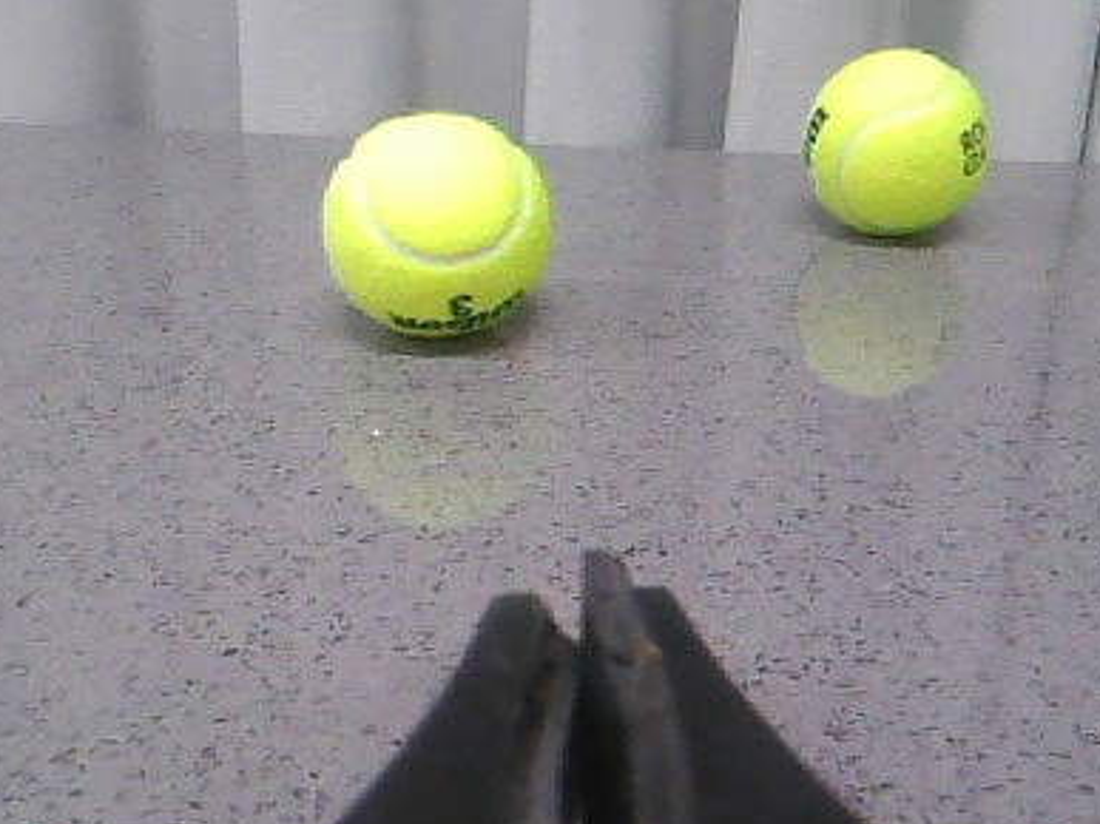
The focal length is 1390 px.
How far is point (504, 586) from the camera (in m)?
0.30
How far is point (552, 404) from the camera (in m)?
0.38
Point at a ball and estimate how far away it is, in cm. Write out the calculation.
Location: (436, 203)
Endpoints: (325, 224), (550, 224)
Size in pixels = 550 - 325 = 225 px
True size: about 6.5 cm
Distance = focal length * true size / size in pixels = 1390 * 6.5 / 225 = 40.2 cm
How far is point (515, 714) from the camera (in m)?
0.10
